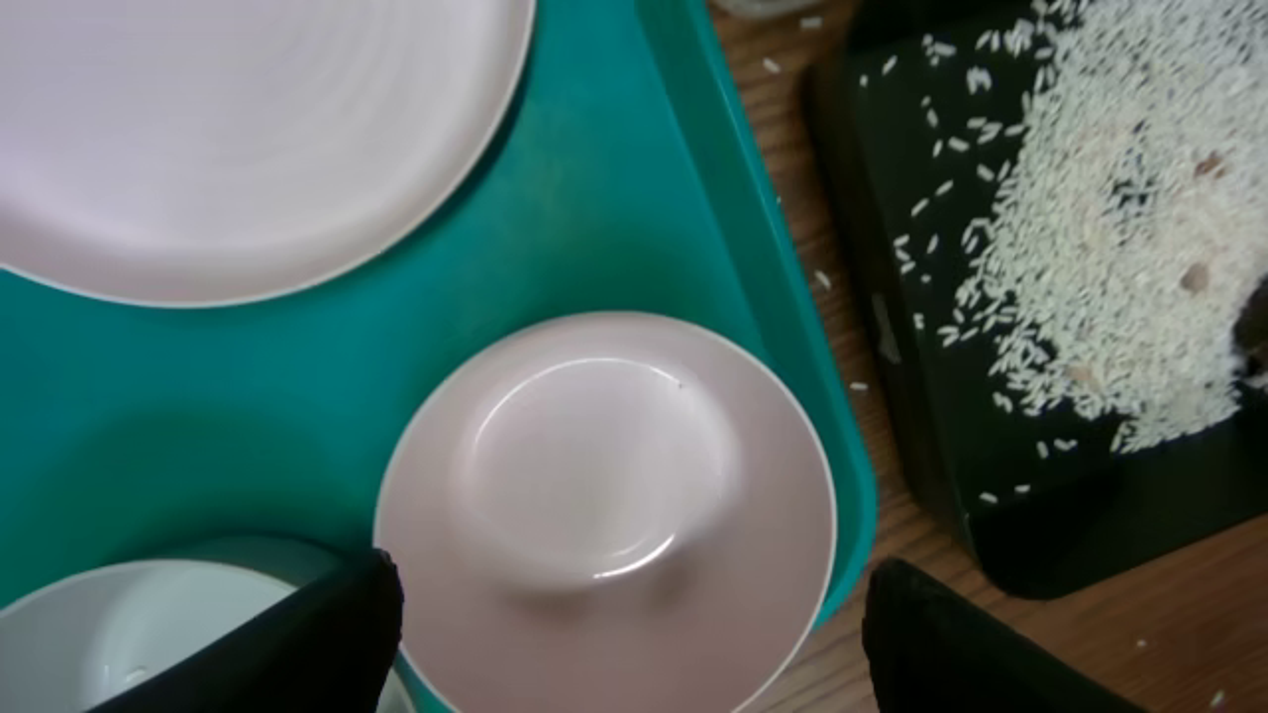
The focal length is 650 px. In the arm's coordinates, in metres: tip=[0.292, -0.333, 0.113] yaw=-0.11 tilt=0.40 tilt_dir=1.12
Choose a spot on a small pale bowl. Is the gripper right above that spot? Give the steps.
Small pale bowl: at (603, 494)
Going straight down, the gripper lands at: (584, 434)
Error right in the image ≈ 0.006 m
Error up in the image ≈ -0.019 m
Image right, in the arm's axes = (cos(yaw), sin(yaw)) = (cos(-0.11), sin(-0.11)) = (0.994, -0.110)
Image up, in the arm's axes = (-sin(yaw), cos(yaw)) = (0.110, 0.994)
Move = error right · image right + error up · image up = 0.006 · (0.994, -0.110) + (-0.019) · (0.110, 0.994) = (0.004, -0.020) m
Target = tip + move = (0.292, -0.333) + (0.004, -0.020) = (0.296, -0.353) m
Length of the move = √(0.004² + (-0.020)²) = 0.02040 m
Lined up (within 0.02 m)? 0.02040 ≥ 0.02, so no
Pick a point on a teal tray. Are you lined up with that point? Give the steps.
Teal tray: at (199, 414)
Going straight down, the gripper lands at: (584, 434)
Error right in the image ≈ -0.117 m
Error up in the image ≈ 0.008 m
Image right, in the arm's axes = (cos(yaw), sin(yaw)) = (cos(-0.11), sin(-0.11)) = (0.994, -0.110)
Image up, in the arm's axes = (-sin(yaw), cos(yaw)) = (0.110, 0.994)
Move = error right · image right + error up · image up = -0.117 · (0.994, -0.110) + 0.008 · (0.110, 0.994) = (-0.115, 0.021) m
Target = tip + move = (0.292, -0.333) + (-0.115, 0.021) = (0.177, -0.312) m
Length of the move = √((-0.115)² + 0.021²) = 0.117 m
Lined up (within 0.02 m)? 0.117 ≥ 0.02, so no
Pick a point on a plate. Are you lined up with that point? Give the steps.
Plate: at (218, 119)
Going straight down, the gripper lands at: (584, 434)
Error right in the image ≈ -0.106 m
Error up in the image ≈ 0.095 m
Image right, in the arm's axes = (cos(yaw), sin(yaw)) = (cos(-0.11), sin(-0.11)) = (0.994, -0.110)
Image up, in the arm's axes = (-sin(yaw), cos(yaw)) = (0.110, 0.994)
Move = error right · image right + error up · image up = -0.106 · (0.994, -0.110) + 0.095 · (0.110, 0.994) = (-0.095, 0.106) m
Target = tip + move = (0.292, -0.333) + (-0.095, 0.106) = (0.197, -0.227) m
Length of the move = √((-0.095)² + 0.106²) = 0.142 m
Lined up (within 0.02 m)? 0.142 ≥ 0.02, so no
